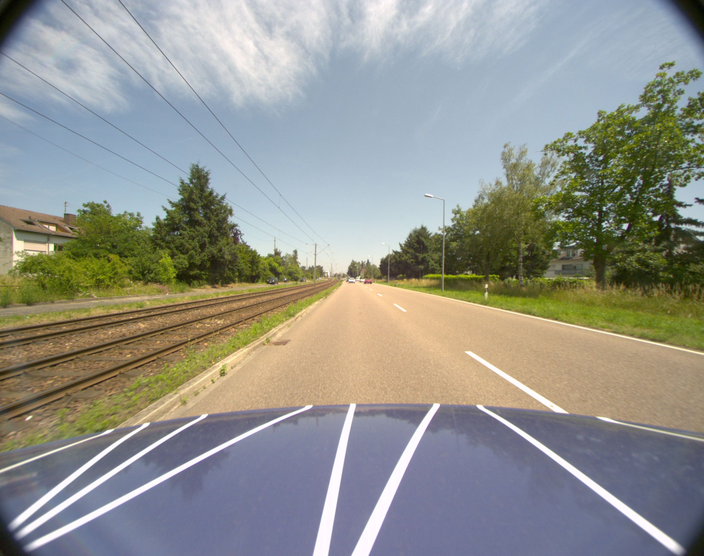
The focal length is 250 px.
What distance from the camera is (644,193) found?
1417cm

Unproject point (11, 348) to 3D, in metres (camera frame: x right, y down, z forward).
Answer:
(-7.21, 1.43, 5.22)

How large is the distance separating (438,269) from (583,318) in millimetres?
53065

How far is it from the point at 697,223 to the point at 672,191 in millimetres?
2896

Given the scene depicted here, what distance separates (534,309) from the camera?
35.6 ft

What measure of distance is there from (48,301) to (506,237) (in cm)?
3181

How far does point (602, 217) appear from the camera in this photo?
16.1 meters

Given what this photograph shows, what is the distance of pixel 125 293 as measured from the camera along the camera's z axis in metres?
18.0

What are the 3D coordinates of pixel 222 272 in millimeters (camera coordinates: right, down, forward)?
(-17526, -1028, 33073)

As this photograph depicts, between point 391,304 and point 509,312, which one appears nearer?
point 509,312

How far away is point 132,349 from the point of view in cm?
576

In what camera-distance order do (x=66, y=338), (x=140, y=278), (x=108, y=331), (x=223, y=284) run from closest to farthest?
(x=66, y=338)
(x=108, y=331)
(x=140, y=278)
(x=223, y=284)

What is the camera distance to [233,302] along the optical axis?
14813mm

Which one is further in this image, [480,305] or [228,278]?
[228,278]

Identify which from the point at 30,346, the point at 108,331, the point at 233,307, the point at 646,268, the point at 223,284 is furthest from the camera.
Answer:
the point at 223,284

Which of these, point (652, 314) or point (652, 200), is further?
point (652, 200)

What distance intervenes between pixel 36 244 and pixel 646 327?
56.2 metres

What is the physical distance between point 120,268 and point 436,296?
963 inches

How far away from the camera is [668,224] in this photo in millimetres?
16064

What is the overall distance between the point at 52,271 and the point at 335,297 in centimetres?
1708

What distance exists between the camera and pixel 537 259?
3648cm

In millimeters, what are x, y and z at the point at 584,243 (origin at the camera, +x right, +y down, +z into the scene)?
(13444, -2152, 14373)

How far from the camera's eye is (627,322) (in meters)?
7.82
